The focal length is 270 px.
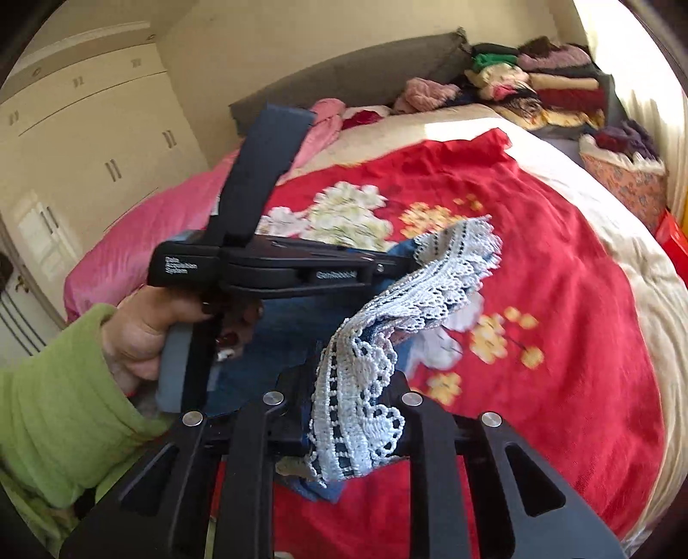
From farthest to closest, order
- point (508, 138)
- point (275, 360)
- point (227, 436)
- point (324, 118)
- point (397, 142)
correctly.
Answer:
point (324, 118)
point (397, 142)
point (508, 138)
point (275, 360)
point (227, 436)

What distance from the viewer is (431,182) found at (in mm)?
408

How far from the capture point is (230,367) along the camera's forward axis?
23.8 centimetres

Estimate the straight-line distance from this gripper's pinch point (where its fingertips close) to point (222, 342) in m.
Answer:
0.083

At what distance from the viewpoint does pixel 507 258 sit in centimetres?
22.0

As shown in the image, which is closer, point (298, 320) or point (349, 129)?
point (298, 320)

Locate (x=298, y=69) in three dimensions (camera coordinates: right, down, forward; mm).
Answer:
(-377, -1864, 1723)

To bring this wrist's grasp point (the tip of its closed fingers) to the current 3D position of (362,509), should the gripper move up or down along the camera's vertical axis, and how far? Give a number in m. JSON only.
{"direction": "down", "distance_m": 0.110}

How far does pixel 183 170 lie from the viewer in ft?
7.604

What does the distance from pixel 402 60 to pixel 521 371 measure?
83.59 inches

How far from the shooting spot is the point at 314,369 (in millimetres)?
99

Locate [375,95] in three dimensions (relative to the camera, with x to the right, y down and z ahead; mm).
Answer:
(255, -1398, 1604)

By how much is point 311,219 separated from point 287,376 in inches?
14.65

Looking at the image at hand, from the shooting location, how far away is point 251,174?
4.55 inches

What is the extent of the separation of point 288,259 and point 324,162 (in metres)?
0.874

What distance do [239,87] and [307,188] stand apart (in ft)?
7.799

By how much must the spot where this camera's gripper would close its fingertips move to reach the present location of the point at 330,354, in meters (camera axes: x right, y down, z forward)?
(-0.005, -0.009, -0.032)

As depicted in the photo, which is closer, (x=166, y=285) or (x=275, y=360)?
(x=166, y=285)

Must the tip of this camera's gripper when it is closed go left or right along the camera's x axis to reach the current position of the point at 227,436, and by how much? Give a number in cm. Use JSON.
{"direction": "left", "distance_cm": 3.6}

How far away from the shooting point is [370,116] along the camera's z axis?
1.487 metres

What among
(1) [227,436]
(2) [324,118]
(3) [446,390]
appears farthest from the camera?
(2) [324,118]

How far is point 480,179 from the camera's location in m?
0.353

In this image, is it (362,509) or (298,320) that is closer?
(362,509)

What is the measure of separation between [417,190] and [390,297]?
0.342 m

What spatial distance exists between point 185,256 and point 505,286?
0.241 m

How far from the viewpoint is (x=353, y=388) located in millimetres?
84

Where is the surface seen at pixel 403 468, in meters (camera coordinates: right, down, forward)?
(0.039, 0.118, 0.135)
